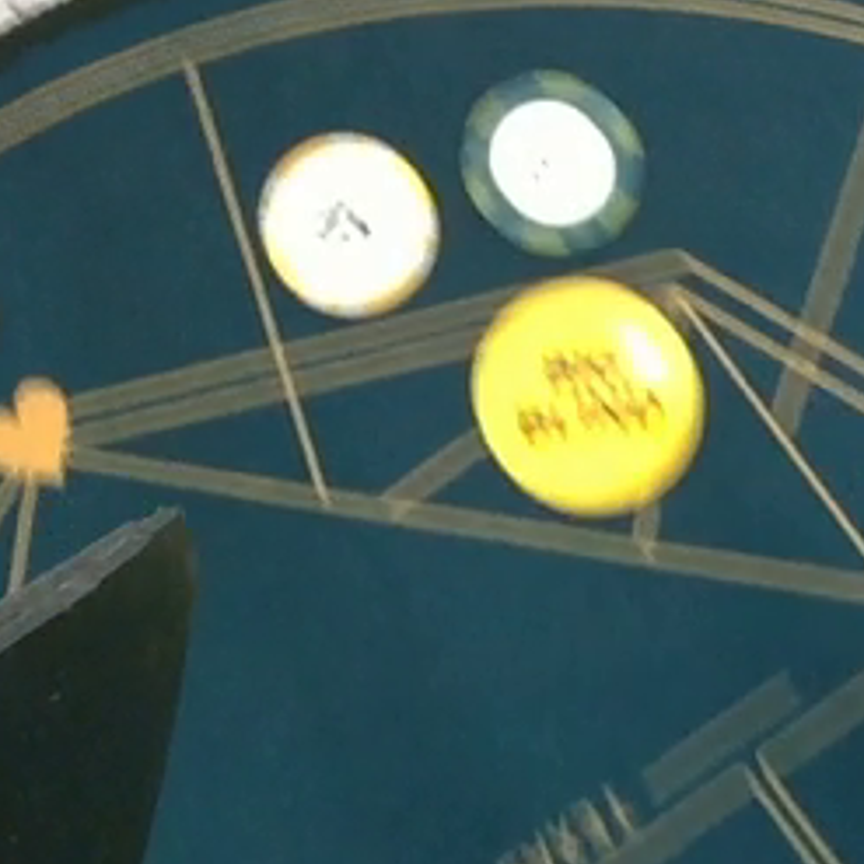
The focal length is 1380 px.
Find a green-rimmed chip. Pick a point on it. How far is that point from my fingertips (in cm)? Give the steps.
Where the fingertips would meet: pixel (534, 550), depth ≈ 14.9 cm
Green-rimmed chip: pixel (550, 152), depth ≈ 32.2 cm
Ahead = object depth - fingertip depth = 32.2 - 14.9 = 17.3 cm
Right of the fingertips ≈ -0.3 cm
Down from the fingertips ≈ -7.0 cm
Total distance = √(ahead² + right² + down²) = √(17.3² + (-0.3)² + (-7.0)²) = 18.7 cm
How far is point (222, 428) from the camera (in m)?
0.324
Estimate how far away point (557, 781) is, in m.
0.318
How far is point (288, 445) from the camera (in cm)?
32.3
